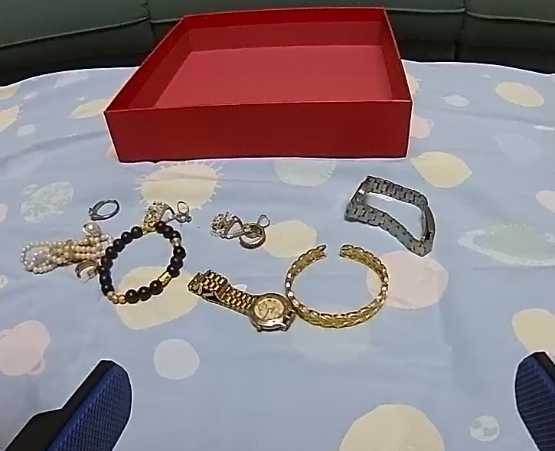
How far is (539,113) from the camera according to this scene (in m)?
0.389

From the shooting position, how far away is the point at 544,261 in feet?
0.855

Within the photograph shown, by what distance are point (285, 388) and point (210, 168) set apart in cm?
19.8

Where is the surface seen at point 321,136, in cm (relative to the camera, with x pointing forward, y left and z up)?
(34.7, -3.3, 6.6)

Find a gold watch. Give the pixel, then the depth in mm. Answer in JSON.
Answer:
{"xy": [246, 301], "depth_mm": 264}

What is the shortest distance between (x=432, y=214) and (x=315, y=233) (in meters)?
0.079

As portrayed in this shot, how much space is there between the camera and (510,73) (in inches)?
17.69

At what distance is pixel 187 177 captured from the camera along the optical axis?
35.3 centimetres

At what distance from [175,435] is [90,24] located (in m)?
1.050

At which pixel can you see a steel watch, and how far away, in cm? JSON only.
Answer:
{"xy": [392, 215], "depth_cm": 30.3}

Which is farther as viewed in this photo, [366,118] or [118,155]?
[118,155]

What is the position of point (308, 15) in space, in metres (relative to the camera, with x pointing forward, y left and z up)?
(0.505, -0.033, 0.242)

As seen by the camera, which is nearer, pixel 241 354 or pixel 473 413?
pixel 473 413

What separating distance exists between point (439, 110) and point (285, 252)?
0.215 metres

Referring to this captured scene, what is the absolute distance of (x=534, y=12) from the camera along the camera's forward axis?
0.824 metres

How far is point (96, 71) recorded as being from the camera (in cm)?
54.8

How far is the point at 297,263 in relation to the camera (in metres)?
0.279

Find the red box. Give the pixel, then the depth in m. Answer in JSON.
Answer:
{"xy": [266, 123], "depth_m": 0.345}

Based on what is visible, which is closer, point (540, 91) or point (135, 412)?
point (135, 412)

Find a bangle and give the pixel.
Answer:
(338,288)

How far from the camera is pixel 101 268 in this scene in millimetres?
293
